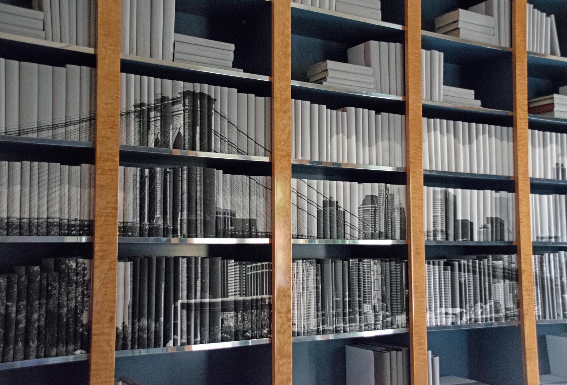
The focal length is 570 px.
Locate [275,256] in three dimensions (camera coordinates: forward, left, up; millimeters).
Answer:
(2279, 30, -255)

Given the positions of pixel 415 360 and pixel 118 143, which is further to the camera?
pixel 415 360

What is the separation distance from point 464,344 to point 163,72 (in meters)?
2.14

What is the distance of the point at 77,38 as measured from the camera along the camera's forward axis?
2.00m

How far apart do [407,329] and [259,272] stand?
772 millimetres

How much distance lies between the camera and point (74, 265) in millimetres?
1929

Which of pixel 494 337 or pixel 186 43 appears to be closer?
pixel 186 43

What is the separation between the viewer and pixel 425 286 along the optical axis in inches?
103

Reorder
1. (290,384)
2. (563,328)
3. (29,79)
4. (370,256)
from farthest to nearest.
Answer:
(563,328), (370,256), (290,384), (29,79)

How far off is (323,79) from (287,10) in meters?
0.34

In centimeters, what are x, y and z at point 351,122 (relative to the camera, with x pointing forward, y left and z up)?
(254, -30, 31)

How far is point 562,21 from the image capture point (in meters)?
3.37

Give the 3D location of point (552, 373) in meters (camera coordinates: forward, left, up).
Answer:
(3.21, -1.51, -1.01)

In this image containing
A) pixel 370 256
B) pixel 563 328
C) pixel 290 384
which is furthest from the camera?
pixel 563 328

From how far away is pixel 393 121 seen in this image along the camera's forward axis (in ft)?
8.66

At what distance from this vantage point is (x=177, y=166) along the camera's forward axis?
2.31 metres

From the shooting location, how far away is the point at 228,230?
7.31 feet

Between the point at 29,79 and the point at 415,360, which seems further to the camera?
the point at 415,360

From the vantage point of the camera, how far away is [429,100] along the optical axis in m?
2.72

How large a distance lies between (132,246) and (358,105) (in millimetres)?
1266

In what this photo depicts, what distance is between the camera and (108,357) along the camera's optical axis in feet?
6.33

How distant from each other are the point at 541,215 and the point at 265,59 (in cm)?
166

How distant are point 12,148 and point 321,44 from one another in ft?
4.98
